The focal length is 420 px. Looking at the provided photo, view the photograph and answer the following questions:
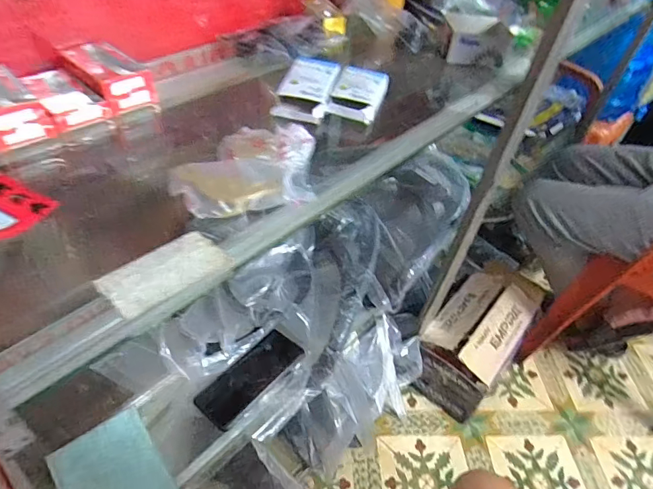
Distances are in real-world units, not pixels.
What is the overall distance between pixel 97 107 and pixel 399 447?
95.8cm

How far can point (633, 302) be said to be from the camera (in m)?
1.085

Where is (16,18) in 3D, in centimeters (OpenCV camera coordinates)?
(-42.6, -31.1, 58.2)

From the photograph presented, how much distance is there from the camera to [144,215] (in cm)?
76.7

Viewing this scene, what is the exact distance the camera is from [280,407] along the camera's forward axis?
638 mm

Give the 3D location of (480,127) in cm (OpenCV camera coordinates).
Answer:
(42.8, -32.4, 117.7)

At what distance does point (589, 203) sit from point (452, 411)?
1.982ft

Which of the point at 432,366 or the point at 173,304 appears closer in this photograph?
the point at 173,304

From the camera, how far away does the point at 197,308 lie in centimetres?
66.7

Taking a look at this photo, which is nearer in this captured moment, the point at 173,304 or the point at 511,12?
the point at 173,304

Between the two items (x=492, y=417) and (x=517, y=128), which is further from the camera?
(x=492, y=417)

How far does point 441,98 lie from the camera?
678mm

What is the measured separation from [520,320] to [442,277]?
0.331 m

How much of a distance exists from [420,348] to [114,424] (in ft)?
2.248

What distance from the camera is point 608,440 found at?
1.072 metres

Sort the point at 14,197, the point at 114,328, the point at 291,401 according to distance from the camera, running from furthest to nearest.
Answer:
the point at 291,401
the point at 14,197
the point at 114,328

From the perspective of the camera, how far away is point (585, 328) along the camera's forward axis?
3.875ft

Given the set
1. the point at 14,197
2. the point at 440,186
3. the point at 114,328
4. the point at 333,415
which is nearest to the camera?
the point at 114,328

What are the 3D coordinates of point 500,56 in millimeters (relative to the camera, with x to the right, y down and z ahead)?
(267, -288, 651)

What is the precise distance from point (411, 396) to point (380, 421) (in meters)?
0.112

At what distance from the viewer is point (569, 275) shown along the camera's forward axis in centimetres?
104.3

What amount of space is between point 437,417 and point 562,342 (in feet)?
1.505

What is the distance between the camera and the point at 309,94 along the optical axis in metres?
0.507
